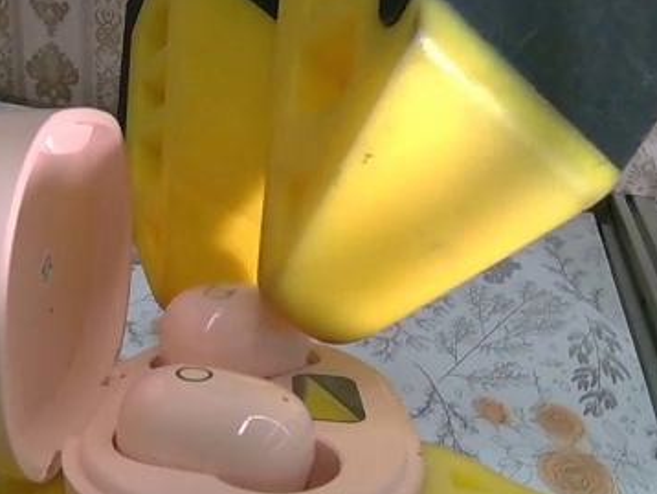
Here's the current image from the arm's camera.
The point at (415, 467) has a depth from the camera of 0.08 metres.
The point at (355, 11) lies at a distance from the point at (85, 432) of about 0.05 metres.
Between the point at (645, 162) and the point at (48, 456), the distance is 0.73 metres.
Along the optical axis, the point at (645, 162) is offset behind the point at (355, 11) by 0.64 metres.
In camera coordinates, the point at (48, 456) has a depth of 0.07 metres.
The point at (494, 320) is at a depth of 0.52 metres.
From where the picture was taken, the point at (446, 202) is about 0.08 metres away.
